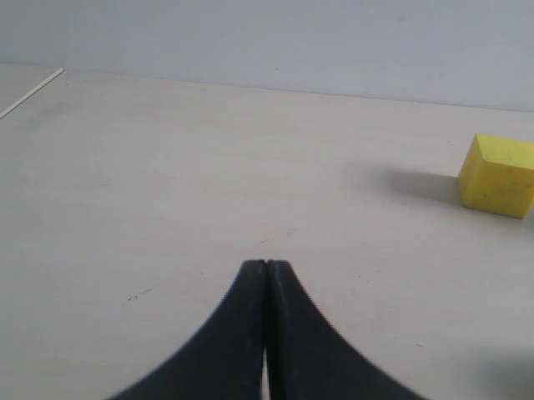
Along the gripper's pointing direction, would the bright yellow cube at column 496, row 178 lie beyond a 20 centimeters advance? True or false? true
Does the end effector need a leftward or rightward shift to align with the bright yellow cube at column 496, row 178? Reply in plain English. To grasp the bright yellow cube at column 496, row 178, the jaws have to slide right.
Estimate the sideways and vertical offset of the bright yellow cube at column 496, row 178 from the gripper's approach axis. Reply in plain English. To center the bright yellow cube at column 496, row 178 on the tool axis, the gripper moves 23.0 centimeters right and 7.2 centimeters down.
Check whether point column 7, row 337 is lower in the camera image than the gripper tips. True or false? True.
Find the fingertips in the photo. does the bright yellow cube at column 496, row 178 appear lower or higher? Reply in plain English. In the photo, the bright yellow cube at column 496, row 178 appears higher than the fingertips.
